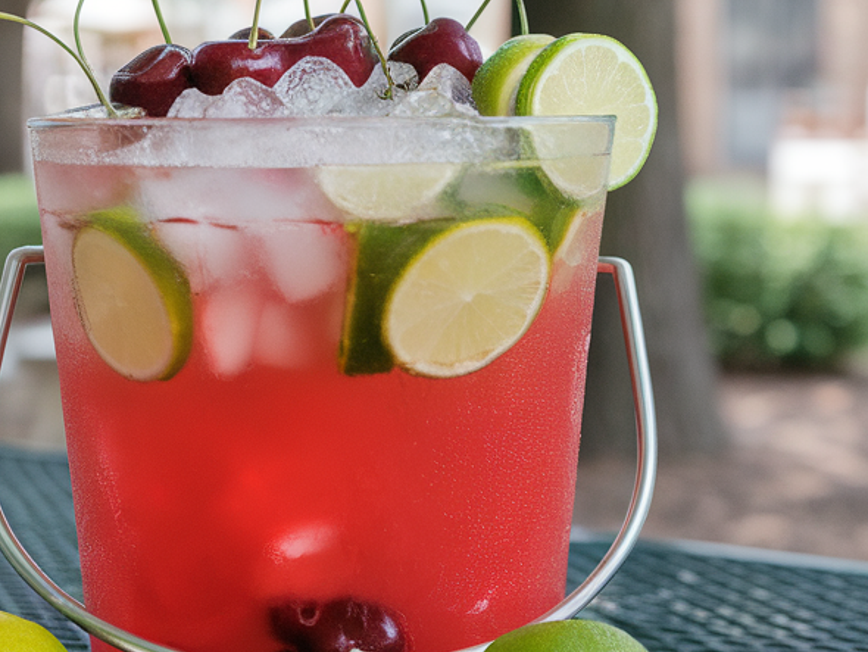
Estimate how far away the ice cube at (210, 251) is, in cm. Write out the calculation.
Opposite edges: (163, 243), (248, 244)
Actual size ~ 2.9 cm
Size in pixels = sqrt((248 - 163)**2 + (244 - 243)**2) = 85 px
Focal length ~ 1800 px
Depth = focal length * actual size / size in pixels = 1800 * 2.9 / 85 = 61.4 cm
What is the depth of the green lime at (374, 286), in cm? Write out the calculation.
Opposite edges: (390, 224), (379, 372)
Actual size ~ 5.1 cm
Size in pixels = sqrt((390 - 379)**2 + (372 - 224)**2) = 148 px
Depth = focal length * actual size / size in pixels = 1800 * 5.1 / 148 = 62.0 cm
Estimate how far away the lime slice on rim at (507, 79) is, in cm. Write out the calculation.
Opposite edges: (527, 33), (482, 115)
Actual size ~ 3.5 cm
Size in pixels = sqrt((527 - 482)**2 + (115 - 33)**2) = 94 px
Depth = focal length * actual size / size in pixels = 1800 * 3.5 / 94 = 67.0 cm
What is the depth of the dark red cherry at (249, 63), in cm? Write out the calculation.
Opposite edges: (189, 71), (292, 58)
Actual size ~ 3.8 cm
Size in pixels = sqrt((292 - 189)**2 + (71 - 58)**2) = 104 px
Depth = focal length * actual size / size in pixels = 1800 * 3.8 / 104 = 65.8 cm
